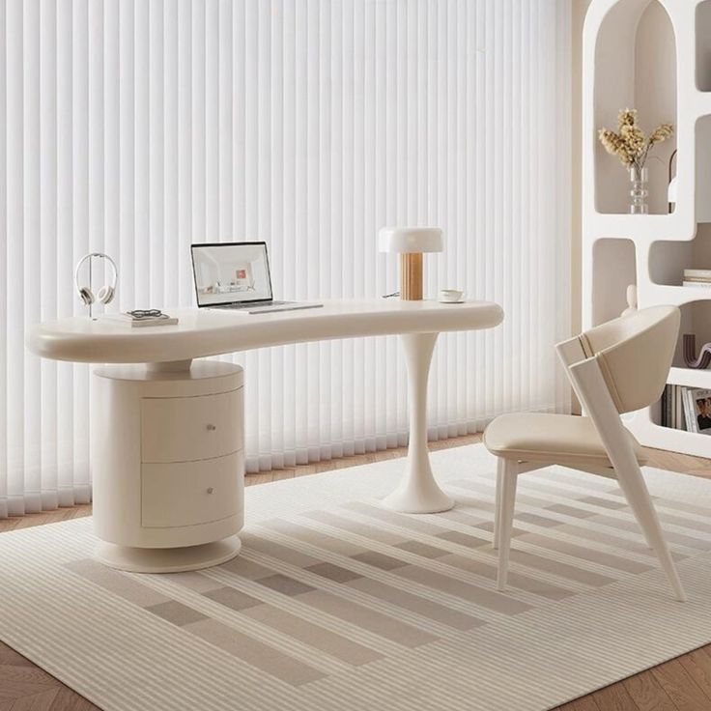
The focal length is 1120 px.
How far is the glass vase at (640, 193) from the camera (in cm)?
497.3
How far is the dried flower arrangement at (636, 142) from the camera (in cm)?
496.9
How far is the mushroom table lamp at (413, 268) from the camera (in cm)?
369.5
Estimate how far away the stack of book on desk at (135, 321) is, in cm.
298.8
